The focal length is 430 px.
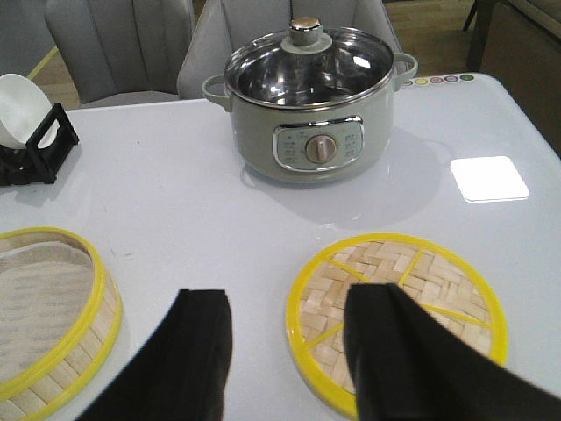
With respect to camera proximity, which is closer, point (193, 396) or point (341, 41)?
point (193, 396)

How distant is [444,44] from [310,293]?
2624 millimetres

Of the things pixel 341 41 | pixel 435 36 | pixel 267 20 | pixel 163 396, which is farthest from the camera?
pixel 435 36

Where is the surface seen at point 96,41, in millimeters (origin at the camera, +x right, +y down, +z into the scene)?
(-601, -526, 1445)

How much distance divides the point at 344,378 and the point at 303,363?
0.042 metres

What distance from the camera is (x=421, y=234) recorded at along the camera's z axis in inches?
21.74

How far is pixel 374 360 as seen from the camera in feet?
0.271

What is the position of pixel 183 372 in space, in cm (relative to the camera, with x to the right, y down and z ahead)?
(-1.7, 3.1, 7.9)

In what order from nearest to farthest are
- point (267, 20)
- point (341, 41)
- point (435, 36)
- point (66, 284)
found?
point (66, 284) < point (341, 41) < point (267, 20) < point (435, 36)

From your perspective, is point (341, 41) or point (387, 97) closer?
point (387, 97)

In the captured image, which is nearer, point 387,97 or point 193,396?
point 193,396

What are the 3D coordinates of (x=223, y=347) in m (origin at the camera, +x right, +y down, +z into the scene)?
(-0.012, 0.033, 0.096)

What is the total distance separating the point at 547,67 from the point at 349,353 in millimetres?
1437

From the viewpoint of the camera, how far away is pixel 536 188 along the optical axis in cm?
59.3

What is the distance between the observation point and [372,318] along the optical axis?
96mm

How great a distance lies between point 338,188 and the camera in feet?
2.068

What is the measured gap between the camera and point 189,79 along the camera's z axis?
90.3 cm

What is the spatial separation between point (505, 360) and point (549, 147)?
38.2cm

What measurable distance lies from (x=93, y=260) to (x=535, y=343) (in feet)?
1.550

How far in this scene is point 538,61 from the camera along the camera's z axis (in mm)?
1284

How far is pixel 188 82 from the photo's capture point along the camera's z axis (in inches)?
35.54

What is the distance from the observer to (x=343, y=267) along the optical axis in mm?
489

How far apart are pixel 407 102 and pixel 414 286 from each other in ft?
1.406
